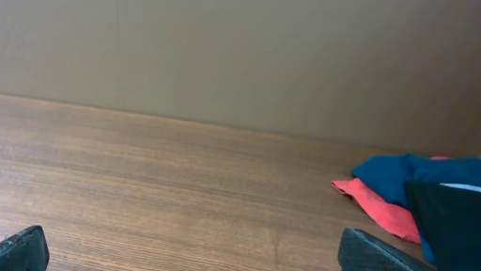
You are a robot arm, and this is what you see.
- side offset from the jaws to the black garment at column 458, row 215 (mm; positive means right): 296
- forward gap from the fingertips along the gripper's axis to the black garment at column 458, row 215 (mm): 206
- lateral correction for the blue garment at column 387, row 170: right
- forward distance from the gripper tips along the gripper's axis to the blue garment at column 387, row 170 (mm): 310
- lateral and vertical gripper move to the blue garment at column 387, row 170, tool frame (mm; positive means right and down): 273, 167
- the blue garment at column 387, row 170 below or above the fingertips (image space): above
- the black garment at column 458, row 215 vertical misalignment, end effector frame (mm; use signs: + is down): 161
